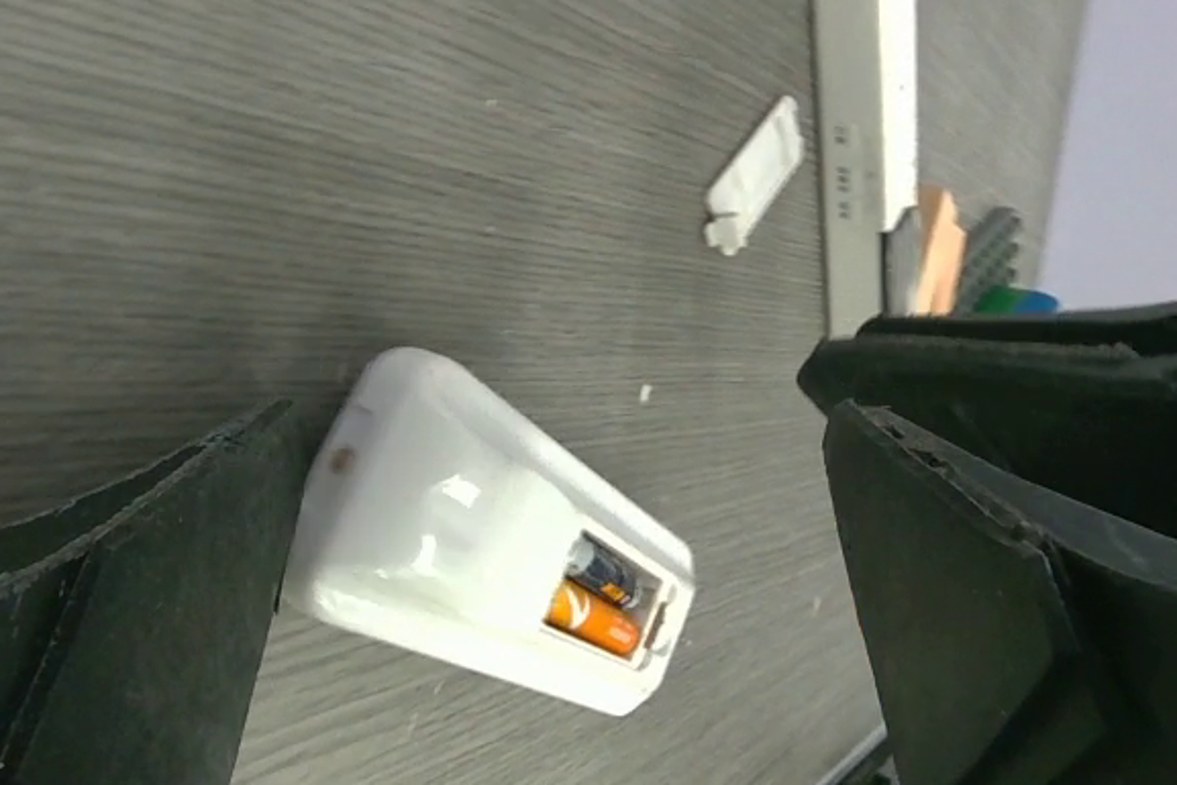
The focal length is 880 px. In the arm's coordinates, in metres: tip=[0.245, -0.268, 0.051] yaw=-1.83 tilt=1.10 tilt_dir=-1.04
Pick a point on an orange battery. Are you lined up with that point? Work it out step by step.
Orange battery: pixel (582, 614)
Going straight down, the gripper lands at: (480, 406)
Error right in the image ≈ 0.031 m
Error up in the image ≈ -0.056 m
Image right, in the arm's axes = (cos(yaw), sin(yaw)) = (cos(-1.83), sin(-1.83)) = (-0.256, -0.967)
Image up, in the arm's axes = (-sin(yaw), cos(yaw)) = (0.967, -0.256)
Move = error right · image right + error up · image up = 0.031 · (-0.256, -0.967) + (-0.056) · (0.967, -0.256) = (-0.062, -0.016) m
Goal = tip + move = (0.245, -0.268) + (-0.062, -0.016) = (0.183, -0.284) m
Distance to move = √((-0.062)² + (-0.016)²) = 0.064 m
Lined up (within 0.02 m)? 0.064 ≥ 0.02, so no
